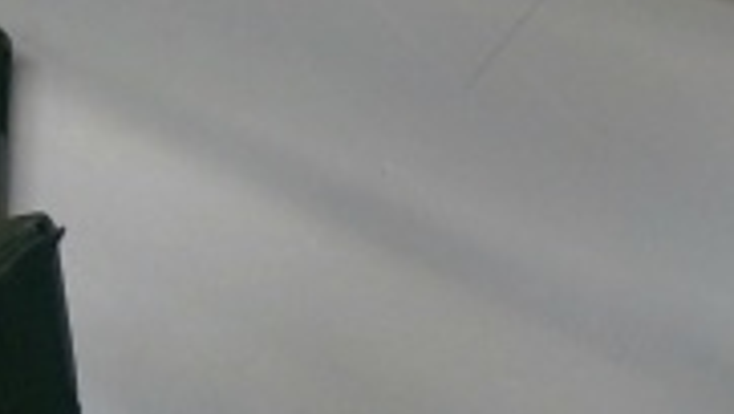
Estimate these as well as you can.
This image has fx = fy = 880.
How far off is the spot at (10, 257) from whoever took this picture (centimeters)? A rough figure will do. That's 8 cm.
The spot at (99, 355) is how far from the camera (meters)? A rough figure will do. Around 0.14 m.
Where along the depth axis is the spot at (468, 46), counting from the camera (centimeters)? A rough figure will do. About 19 cm.
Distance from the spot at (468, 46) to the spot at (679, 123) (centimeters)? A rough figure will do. approx 5 cm
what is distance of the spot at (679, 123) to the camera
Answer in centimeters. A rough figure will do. 17 cm.
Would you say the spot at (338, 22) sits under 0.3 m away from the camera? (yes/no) Yes
